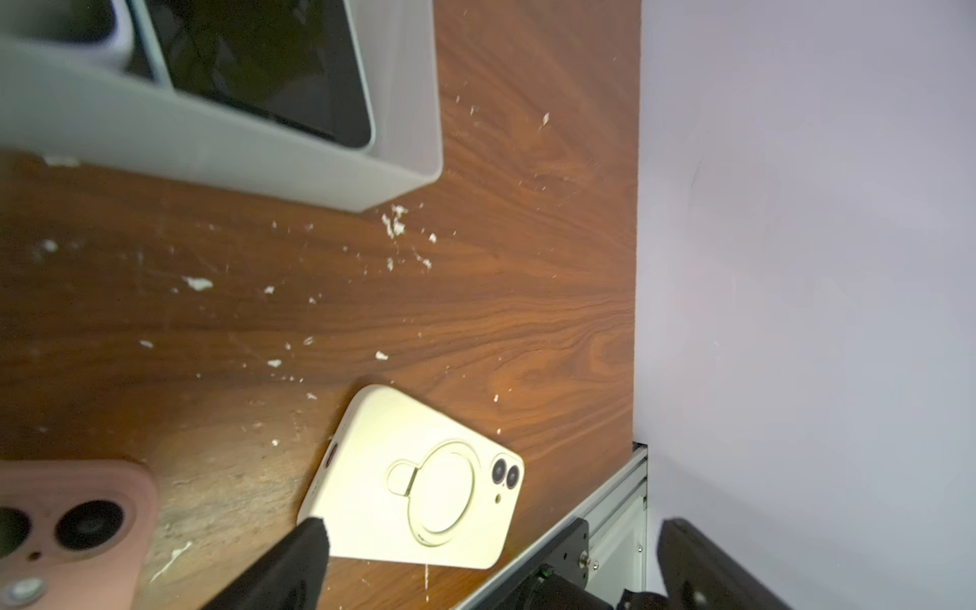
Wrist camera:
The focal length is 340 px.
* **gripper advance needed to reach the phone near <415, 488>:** 67 millimeters
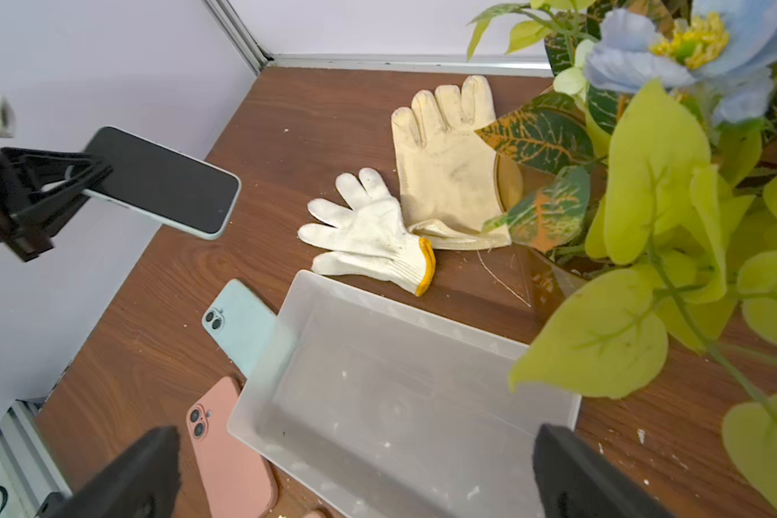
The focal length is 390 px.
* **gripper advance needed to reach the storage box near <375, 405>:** 215 millimeters
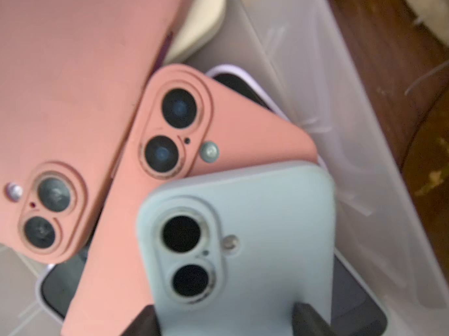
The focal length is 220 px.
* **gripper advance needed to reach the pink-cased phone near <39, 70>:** 39 millimeters
